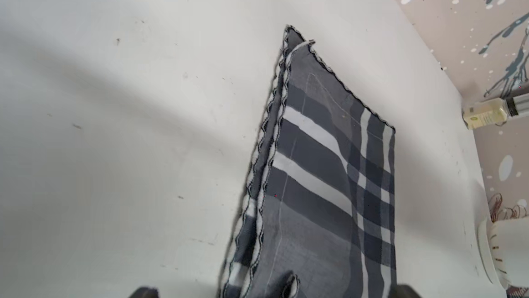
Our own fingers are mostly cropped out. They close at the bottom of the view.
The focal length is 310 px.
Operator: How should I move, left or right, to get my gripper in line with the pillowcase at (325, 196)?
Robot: right
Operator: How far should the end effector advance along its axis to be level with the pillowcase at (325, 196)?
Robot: 14.7 centimeters
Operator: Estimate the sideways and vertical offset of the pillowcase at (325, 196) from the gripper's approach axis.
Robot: right 4.3 centimeters, down 8.3 centimeters
